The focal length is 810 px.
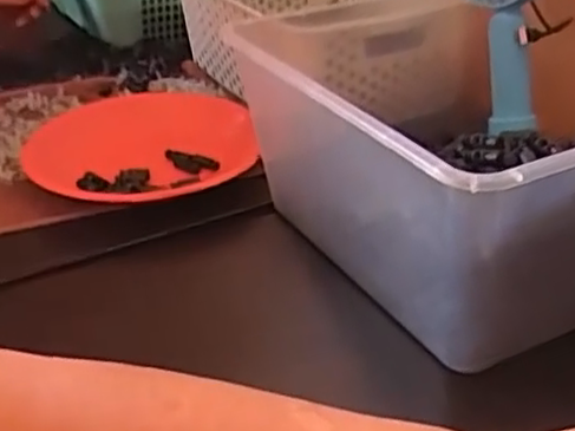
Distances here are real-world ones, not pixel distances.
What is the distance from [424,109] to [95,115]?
30.1 cm

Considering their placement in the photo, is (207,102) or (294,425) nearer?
(294,425)

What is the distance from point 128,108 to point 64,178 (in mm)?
128

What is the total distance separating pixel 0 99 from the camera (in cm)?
82.4

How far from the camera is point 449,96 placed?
75.8 centimetres

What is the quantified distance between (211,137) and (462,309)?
34.6cm

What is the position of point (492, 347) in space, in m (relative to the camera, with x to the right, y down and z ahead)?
(0.117, 0.075, 0.458)

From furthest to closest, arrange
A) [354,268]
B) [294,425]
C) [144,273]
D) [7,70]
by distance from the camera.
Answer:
1. [7,70]
2. [144,273]
3. [354,268]
4. [294,425]

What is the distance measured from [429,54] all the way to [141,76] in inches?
13.26

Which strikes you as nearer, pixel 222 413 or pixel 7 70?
pixel 222 413

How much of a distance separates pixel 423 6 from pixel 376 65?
0.063 metres

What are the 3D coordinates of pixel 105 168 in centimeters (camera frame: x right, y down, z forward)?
(-14.7, -3.8, 66.9)

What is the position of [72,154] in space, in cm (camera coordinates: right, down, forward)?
(-17.5, -5.0, 67.5)

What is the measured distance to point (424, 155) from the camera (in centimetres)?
38.8

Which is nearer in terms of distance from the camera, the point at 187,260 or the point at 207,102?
the point at 187,260

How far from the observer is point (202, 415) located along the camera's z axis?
0.997 feet

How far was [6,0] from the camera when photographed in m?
0.947

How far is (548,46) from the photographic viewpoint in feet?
2.073

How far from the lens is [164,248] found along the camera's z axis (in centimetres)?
61.1

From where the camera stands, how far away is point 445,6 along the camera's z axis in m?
0.699

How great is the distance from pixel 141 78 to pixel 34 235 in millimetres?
317

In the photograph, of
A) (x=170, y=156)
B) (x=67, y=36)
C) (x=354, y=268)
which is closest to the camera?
(x=354, y=268)

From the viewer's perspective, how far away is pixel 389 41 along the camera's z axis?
2.274 ft
